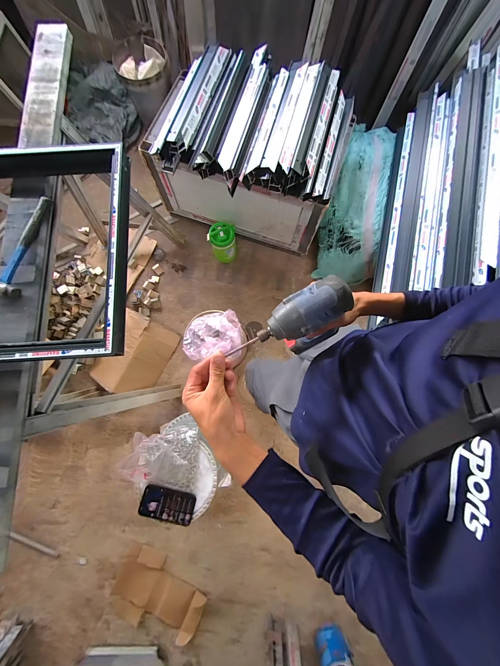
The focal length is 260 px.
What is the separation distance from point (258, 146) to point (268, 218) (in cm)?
31.5

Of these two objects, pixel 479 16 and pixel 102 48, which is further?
pixel 102 48

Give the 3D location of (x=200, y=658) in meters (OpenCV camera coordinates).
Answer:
(-0.231, 1.522, 1.331)

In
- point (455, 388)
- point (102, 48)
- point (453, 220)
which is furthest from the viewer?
point (102, 48)

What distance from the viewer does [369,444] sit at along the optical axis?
0.311 m

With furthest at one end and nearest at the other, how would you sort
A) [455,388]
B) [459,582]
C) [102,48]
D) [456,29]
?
[102,48] → [456,29] → [455,388] → [459,582]

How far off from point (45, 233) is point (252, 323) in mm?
1001

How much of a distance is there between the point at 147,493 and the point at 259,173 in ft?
3.847

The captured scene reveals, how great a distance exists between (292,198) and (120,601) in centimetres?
205.4

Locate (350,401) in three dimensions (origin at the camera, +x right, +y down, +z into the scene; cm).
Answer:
(14.1, 9.3, 36.9)

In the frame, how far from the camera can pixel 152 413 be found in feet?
4.822

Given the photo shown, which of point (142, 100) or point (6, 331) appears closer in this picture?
point (6, 331)

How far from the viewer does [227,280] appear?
59.11 inches

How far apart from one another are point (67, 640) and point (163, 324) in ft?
5.046

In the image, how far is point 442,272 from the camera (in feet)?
3.172

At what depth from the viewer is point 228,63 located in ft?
3.330

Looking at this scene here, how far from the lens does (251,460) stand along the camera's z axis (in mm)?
359

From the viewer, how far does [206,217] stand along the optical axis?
1425 mm

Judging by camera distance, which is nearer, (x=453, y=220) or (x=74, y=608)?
(x=453, y=220)

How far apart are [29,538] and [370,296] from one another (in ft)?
6.345

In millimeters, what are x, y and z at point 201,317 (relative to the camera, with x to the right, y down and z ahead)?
(-212, -81, 1131)

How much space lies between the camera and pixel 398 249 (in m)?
1.112

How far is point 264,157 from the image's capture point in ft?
3.155
